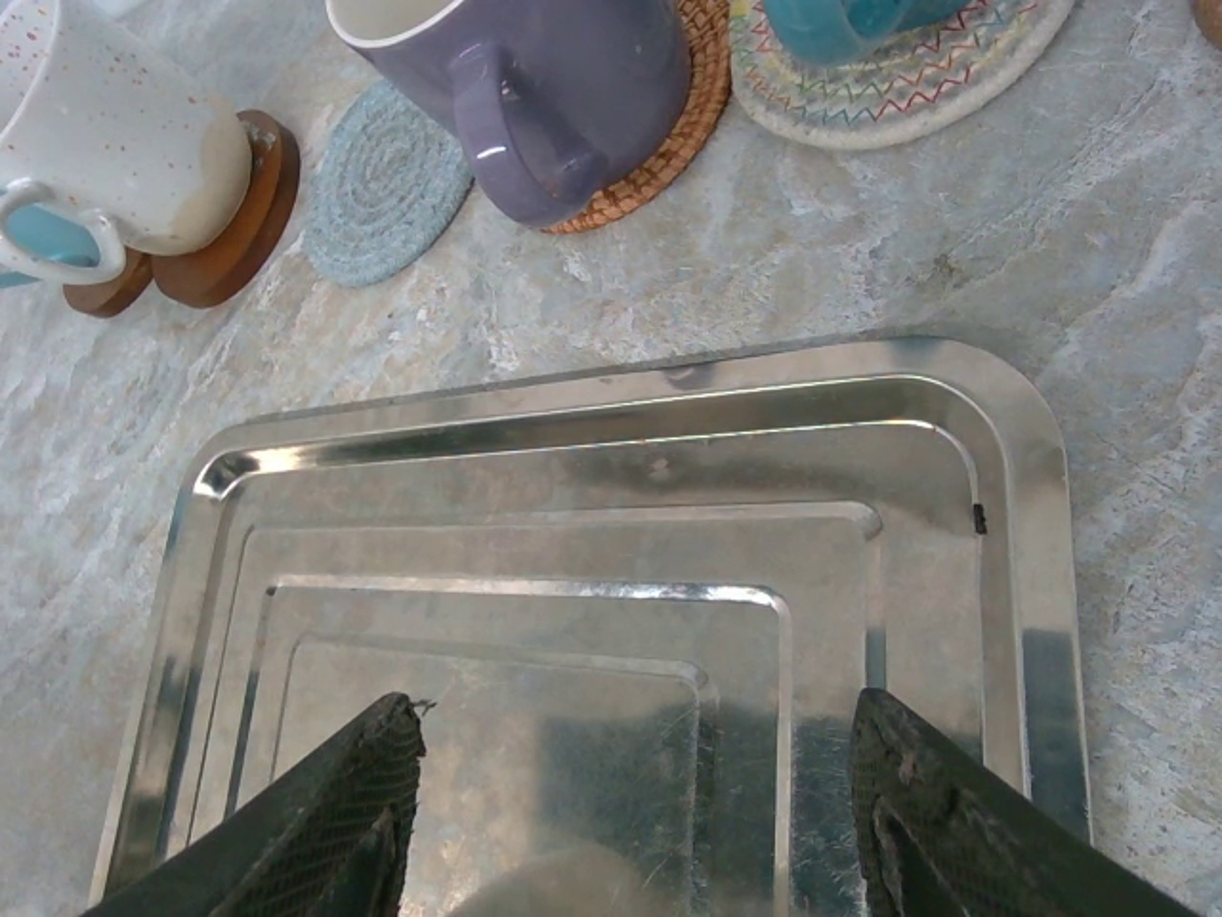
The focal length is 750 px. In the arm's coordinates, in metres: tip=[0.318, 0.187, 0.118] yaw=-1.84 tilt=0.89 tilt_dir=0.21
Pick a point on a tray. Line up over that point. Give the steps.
Tray: at (573, 478)
Going straight down, the gripper lands at: (851, 714)
Gap right in the picture ≈ -0.081 m
Gap up in the picture ≈ 0.072 m
Picture right, in the arm's axes = (cos(yaw), sin(yaw)) = (cos(-1.84), sin(-1.84)) = (-0.266, -0.964)
Picture up, in the arm's axes = (-sin(yaw), cos(yaw)) = (0.964, -0.266)
Move = gap right × picture right + gap up × picture up = -0.081 × (-0.266, -0.964) + 0.072 × (0.964, -0.266) = (0.091, 0.059) m
Goal = tip + move = (0.318, 0.187) + (0.091, 0.059) = (0.409, 0.246) m
Length of the move = √(0.091² + 0.059²) = 0.108 m
Already lined up (within 0.02 m)? 0.108 ≥ 0.02, so no
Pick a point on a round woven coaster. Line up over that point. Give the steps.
Round woven coaster: at (388, 182)
Going straight down, the gripper lands at: (851, 714)
Gap right in the picture ≈ -0.175 m
Gap up in the picture ≈ 0.218 m
Picture right, in the arm's axes = (cos(yaw), sin(yaw)) = (cos(-1.84), sin(-1.84)) = (-0.266, -0.964)
Picture up, in the arm's axes = (-sin(yaw), cos(yaw)) = (0.964, -0.266)
Move = gap right × picture right + gap up × picture up = -0.175 × (-0.266, -0.964) + 0.218 × (0.964, -0.266) = (0.257, 0.111) m
Goal = tip + move = (0.318, 0.187) + (0.257, 0.111) = (0.575, 0.298) m
Length of the move = √(0.257² + 0.111²) = 0.280 m
Already lined up (within 0.02 m)? 0.280 ≥ 0.02, so no
